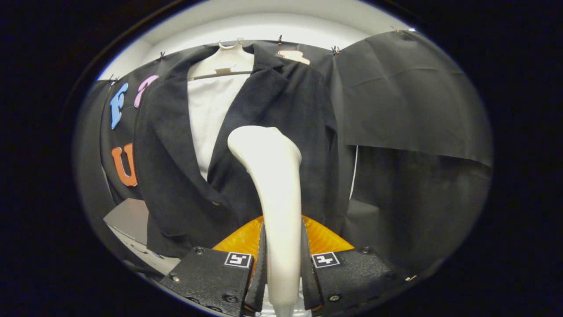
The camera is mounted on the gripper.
Prompt: Tell me how much more distant point (397, 121) is than point (233, 184). Measure in cm.
Response: 21.8

Prompt: Tell me how much more distant point (382, 113) is than point (186, 158). Measure in cm.
Response: 33.1

Prompt: Tell me how much more distant point (368, 203) is than the dark jacket @ (272, 114). Measure in cm.
Response: 47.1

Prompt: Tell me how much more distant point (355, 219) is than the white shirt @ (210, 114). Measure in cm.
Response: 53.2

Prompt: what is distance of point (406, 152) to the camera
Measure in cm.
Response: 41.7

